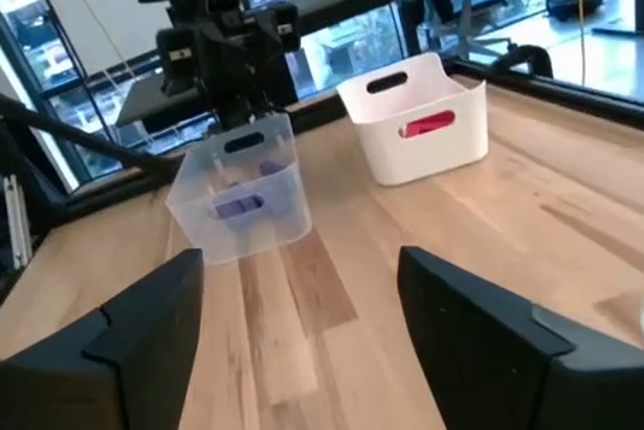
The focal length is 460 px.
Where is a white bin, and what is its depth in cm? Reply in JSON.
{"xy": [416, 114], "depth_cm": 46.1}
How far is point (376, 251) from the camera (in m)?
0.413
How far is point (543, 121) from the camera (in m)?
0.516
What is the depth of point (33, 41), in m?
3.221
